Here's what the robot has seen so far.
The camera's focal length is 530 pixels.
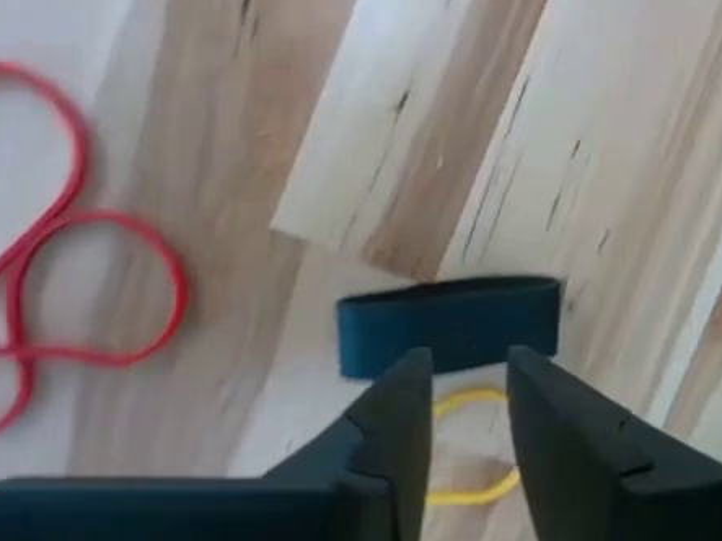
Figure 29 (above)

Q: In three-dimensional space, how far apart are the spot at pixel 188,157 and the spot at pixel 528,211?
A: They're about 0.086 meters apart.
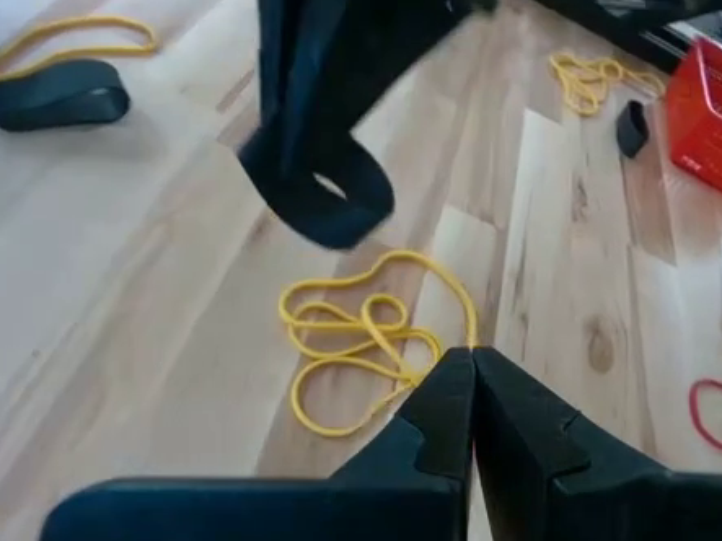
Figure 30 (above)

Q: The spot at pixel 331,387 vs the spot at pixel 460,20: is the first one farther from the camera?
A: Yes
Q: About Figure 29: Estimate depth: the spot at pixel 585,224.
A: Roughly 0.142 meters.
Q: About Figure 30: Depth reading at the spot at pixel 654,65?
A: I'd estimate 0.534 meters.
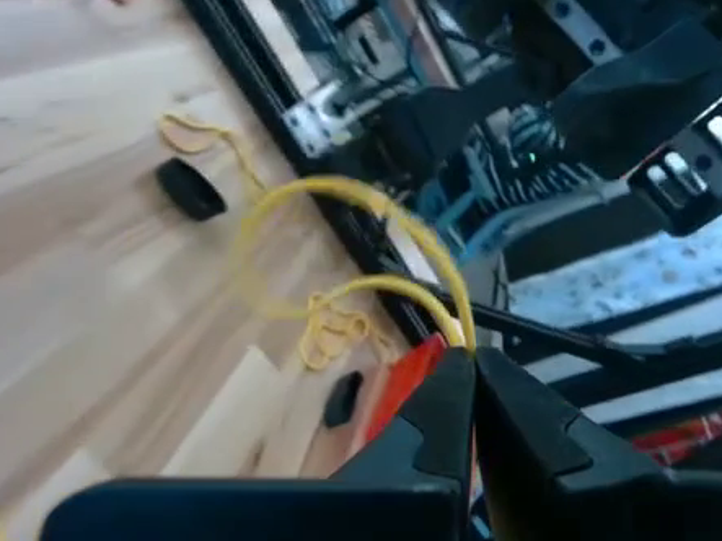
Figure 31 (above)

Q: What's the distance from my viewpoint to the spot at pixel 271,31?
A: 0.623 meters or so.
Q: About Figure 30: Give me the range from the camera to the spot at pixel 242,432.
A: Looks like 0.205 meters.
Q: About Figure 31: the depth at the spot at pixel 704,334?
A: 0.547 meters from the camera.
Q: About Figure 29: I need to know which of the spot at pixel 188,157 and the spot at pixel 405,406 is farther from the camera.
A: The spot at pixel 188,157 is further away.
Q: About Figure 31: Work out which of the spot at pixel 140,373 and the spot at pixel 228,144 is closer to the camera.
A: Closer: the spot at pixel 140,373
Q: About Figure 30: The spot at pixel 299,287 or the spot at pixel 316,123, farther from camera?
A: The spot at pixel 299,287 is deeper.
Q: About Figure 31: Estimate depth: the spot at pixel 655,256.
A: Maybe 3.349 meters.
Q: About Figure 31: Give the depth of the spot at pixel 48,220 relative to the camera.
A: That's 0.319 meters.
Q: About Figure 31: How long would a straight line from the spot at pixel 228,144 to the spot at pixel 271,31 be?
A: Close to 0.211 meters.
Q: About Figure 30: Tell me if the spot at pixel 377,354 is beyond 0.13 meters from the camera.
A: Yes
